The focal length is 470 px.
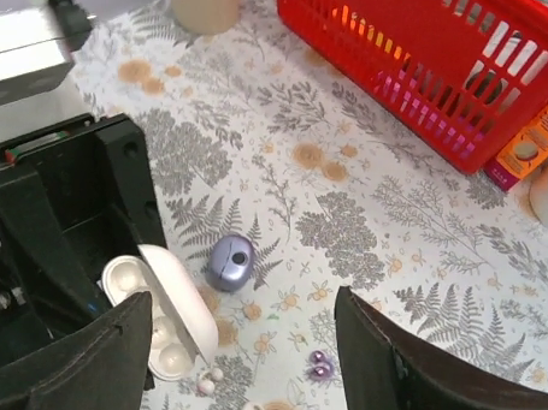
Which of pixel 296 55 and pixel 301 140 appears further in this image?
pixel 296 55

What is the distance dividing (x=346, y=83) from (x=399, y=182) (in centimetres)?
17.4

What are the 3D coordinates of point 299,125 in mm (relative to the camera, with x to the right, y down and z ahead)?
(33, -105, 645)

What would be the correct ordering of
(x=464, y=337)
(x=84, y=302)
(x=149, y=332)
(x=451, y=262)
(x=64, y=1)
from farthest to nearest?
(x=451, y=262) > (x=464, y=337) > (x=84, y=302) > (x=64, y=1) > (x=149, y=332)

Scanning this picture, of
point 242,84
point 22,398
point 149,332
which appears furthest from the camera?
point 242,84

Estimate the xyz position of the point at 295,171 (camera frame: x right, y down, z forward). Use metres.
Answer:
(0.027, -0.042, 0.606)

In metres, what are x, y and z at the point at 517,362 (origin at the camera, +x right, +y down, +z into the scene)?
(0.256, 0.166, 0.497)

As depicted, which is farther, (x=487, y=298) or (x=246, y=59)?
(x=246, y=59)

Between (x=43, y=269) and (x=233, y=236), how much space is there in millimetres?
320

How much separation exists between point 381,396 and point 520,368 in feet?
1.583

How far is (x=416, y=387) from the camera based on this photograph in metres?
0.078

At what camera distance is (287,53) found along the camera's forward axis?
0.716 m

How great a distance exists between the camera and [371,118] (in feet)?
2.164

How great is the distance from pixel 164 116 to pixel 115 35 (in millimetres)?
180

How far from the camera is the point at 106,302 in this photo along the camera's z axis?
0.220 metres

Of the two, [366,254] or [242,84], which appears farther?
[242,84]

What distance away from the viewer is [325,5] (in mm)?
641

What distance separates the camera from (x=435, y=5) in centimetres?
50.0

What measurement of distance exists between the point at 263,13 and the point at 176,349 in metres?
0.651

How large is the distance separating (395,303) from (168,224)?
276mm

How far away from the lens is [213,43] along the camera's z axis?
71.8 cm

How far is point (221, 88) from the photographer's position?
67.2 centimetres

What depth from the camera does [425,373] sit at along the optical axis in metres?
0.083
